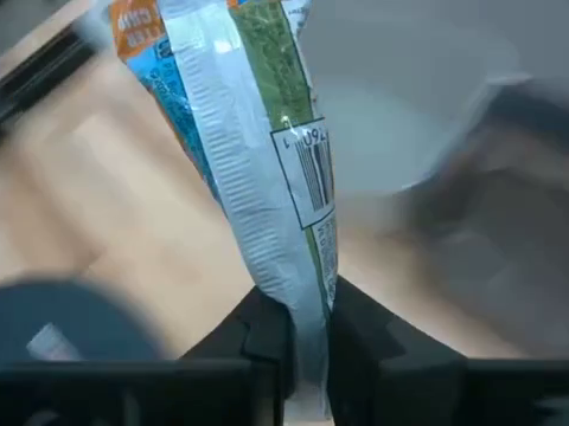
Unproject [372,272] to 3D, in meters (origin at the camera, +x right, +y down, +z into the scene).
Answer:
(0.067, 0.046, 0.298)

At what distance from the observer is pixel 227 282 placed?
1.051 feet

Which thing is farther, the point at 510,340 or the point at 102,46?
the point at 102,46

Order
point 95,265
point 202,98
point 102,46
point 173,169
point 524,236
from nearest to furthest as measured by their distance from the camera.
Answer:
point 202,98 < point 524,236 < point 95,265 < point 173,169 < point 102,46

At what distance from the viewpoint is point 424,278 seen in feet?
0.940

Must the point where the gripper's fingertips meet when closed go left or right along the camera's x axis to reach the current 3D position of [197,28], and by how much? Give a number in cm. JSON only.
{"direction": "left", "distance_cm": 2.1}

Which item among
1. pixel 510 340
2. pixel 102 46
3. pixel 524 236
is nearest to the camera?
pixel 510 340

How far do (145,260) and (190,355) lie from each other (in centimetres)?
31.2

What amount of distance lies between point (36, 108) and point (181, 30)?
1.810 ft

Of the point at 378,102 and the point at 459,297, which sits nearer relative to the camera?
the point at 459,297

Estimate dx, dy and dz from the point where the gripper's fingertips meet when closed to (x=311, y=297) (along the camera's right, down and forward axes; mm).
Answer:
(2, -2, -29)

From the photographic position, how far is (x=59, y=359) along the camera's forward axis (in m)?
0.316

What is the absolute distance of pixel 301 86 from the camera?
82 millimetres

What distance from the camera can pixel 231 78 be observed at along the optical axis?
7.6 centimetres

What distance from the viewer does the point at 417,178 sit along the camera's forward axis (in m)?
0.322

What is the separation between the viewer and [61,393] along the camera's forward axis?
0.034 metres

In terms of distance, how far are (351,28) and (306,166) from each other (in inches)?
11.90

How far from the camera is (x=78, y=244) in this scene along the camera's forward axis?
37.6 centimetres

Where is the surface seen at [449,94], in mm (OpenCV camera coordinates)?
(136, -99, 327)

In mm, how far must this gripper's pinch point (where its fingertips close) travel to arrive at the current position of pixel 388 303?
195

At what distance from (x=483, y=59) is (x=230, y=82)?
0.297m

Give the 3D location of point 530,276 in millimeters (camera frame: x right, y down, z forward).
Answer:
(168, 43, 271)

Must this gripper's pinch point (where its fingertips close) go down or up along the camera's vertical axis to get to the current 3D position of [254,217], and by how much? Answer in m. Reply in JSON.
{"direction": "up", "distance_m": 0.019}

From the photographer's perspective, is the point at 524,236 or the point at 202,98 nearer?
the point at 202,98

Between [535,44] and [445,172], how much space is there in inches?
7.98

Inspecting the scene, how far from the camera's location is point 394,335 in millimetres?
67
